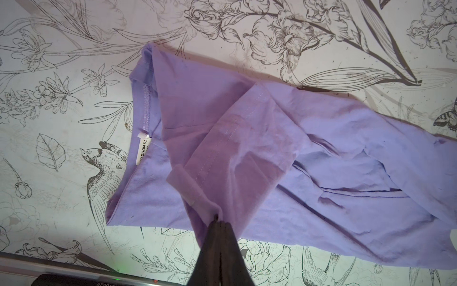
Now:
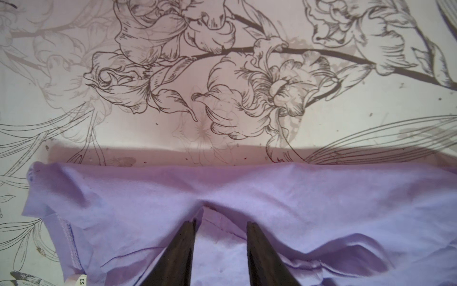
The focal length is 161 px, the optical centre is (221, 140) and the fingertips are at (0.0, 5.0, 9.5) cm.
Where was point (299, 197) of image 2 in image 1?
[296, 104]
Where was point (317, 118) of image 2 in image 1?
[307, 58]
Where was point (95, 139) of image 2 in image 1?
[183, 50]
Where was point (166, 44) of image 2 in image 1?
[233, 3]
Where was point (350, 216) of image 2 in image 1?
[321, 115]
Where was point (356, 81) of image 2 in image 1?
[326, 42]
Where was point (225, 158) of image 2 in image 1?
[257, 74]
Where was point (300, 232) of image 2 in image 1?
[298, 121]
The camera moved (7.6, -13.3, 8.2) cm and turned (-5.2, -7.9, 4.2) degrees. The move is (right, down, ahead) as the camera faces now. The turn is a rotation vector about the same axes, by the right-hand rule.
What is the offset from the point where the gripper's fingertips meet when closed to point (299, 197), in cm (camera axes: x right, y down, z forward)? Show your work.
Same point in image 1: (296, 104)
Lens distortion: small
Corrected for the turn = (296, 104) rotated by (5.2, 7.9, -4.2) degrees = (324, 78)
Shift in y = 78 − 197 = -119 px
Pixels from centre = 78 − 140 = -62 px
Depth = (focal length × move down − pixels from centre × move ahead) / shift = (161 × (-13.3) − (-62) × 8.2) / (-119) = (-2141.3 − (-508.4)) / (-119) = -1632.9 / (-119) = 13.7 cm
Right of the camera ≈ 6.7 cm
Down from the camera ≈ 4.6 cm
Offset = (right, down, depth) − fingertips = (6.7, 4.6, 13.7) − (0.0, 5.0, 9.5) = (6.7, -0.4, 4.2) cm
Would closing now pinch that exact spot? no
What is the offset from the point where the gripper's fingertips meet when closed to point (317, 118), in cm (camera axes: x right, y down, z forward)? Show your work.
Same point in image 1: (307, 58)
Lens distortion: small, but non-square pixels can throw off triangulation
Depth ≈ 13.5 cm
Right of the camera = (x − centre x) × depth / focal length = (317 − 221) × 13.5 / 161 = 8.0 cm
Down from the camera = (y − centre y) × depth / focal length = (118 − 140) × 13.5 / 161 = -1.8 cm
Offset = (right, down, depth) − fingertips = (8.0, -1.8, 13.5) − (0.0, 5.0, 9.5) = (8.0, -6.8, 4.0) cm
Would closing now pinch that exact spot? no
